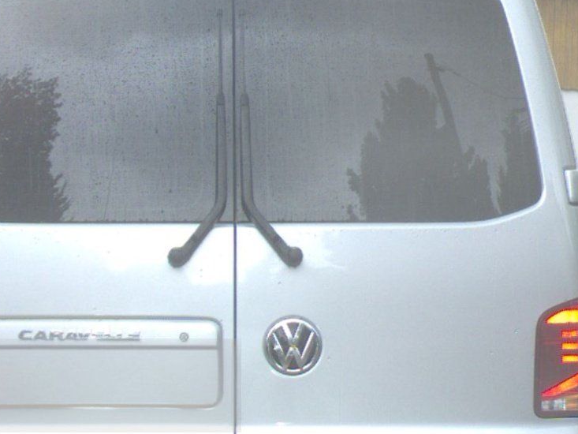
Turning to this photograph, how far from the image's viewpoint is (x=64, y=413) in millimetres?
6240

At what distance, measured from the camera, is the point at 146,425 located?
6220mm

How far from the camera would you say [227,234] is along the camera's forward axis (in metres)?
6.32

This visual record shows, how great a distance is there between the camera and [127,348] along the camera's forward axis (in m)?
6.23

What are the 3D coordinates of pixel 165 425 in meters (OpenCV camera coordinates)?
(-0.28, 0.48, 6.20)

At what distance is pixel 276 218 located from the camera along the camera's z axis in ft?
20.6

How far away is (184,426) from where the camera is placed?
621cm

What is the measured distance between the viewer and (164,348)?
619 centimetres

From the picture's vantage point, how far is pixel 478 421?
6261 millimetres

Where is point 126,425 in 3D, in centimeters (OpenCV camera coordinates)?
(-37, 48, 622)

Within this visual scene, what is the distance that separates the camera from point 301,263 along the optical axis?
20.4 ft
